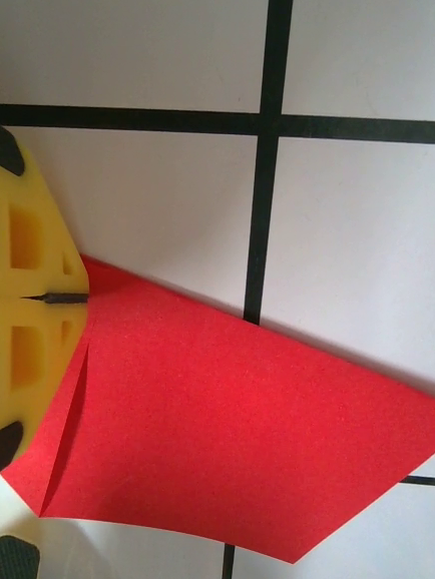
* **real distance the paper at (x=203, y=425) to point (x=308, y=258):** 0.059 metres
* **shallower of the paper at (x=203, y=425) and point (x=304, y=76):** Point (x=304, y=76)
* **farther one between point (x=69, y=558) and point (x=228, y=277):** Point (x=69, y=558)
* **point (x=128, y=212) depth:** 0.085 metres
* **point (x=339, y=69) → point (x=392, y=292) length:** 0.048 metres
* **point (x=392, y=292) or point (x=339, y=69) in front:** Point (x=339, y=69)
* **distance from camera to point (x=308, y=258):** 0.088 metres
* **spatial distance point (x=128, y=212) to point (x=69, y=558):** 0.156 metres
